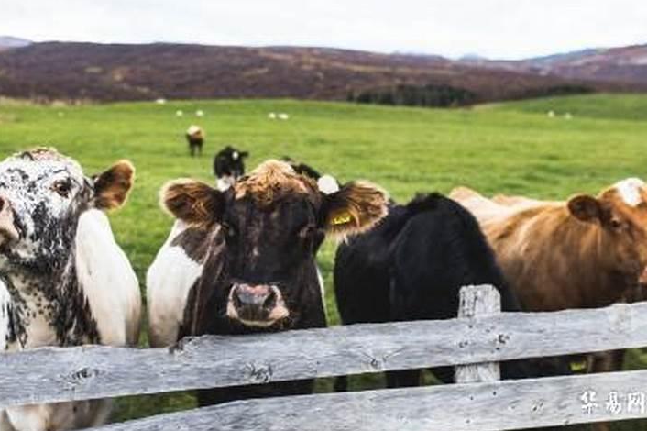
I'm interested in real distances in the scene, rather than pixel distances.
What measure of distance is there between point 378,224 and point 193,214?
2860mm

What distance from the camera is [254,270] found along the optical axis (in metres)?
4.71

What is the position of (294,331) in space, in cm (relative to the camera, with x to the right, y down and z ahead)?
(-15, 61, 496)

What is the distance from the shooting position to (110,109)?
56.2 metres

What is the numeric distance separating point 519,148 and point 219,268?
32582 mm

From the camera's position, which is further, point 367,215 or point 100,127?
point 100,127

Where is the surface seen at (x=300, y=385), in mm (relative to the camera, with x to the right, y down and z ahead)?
(-136, 989, 5501)

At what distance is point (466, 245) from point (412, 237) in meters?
0.56

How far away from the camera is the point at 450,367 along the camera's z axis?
21.1ft

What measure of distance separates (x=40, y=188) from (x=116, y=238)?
10.3 m

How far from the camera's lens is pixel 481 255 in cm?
650

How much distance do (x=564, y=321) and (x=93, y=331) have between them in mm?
2711

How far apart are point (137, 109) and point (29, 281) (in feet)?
175

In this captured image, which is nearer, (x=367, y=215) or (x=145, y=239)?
(x=367, y=215)

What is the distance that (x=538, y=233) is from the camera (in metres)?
8.11

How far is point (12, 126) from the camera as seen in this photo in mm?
41731

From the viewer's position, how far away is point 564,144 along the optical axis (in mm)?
39424

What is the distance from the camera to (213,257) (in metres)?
5.91

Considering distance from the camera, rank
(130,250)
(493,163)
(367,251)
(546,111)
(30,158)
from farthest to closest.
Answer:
(546,111) > (493,163) > (130,250) > (367,251) > (30,158)

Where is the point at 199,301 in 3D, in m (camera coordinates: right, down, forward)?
(-0.79, 0.54, 5.99)

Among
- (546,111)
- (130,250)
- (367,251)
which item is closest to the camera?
(367,251)

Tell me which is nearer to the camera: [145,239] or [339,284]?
[339,284]

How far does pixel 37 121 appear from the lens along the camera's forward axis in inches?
1832
